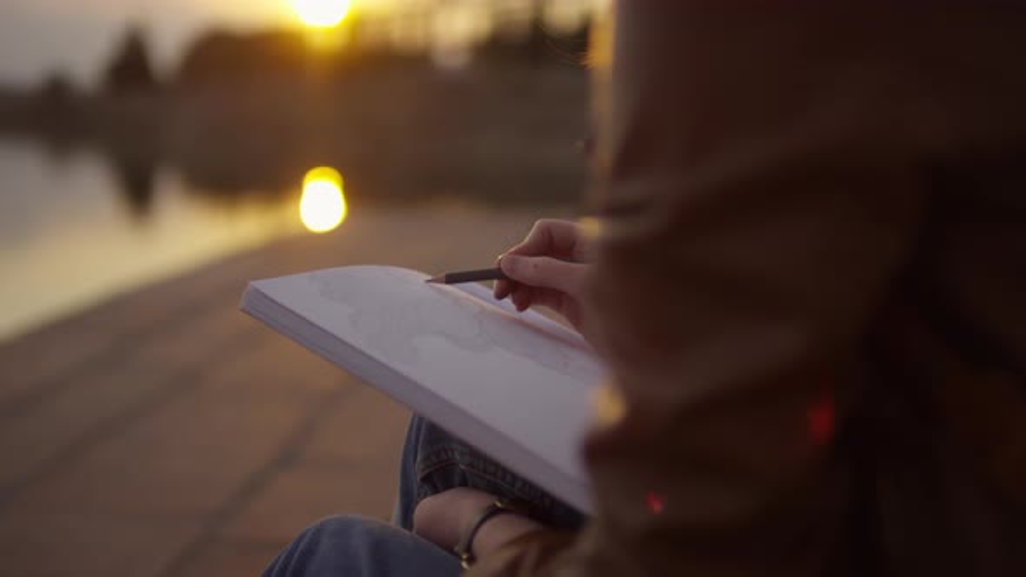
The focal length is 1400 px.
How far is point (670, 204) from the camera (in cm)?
63.5
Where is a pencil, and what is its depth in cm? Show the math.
Pixel: (468, 277)
Opposite edges: (426, 280), (505, 273)
Apparent size = √((505 − 426)² + (280 − 273)²) = 79 px
Actual size ≈ 6.0 cm
Distance = focal length × actual size / apparent size = 1400 × 6.0 / 79 = 106.3 cm
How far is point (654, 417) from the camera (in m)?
0.640
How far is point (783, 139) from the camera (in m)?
0.627
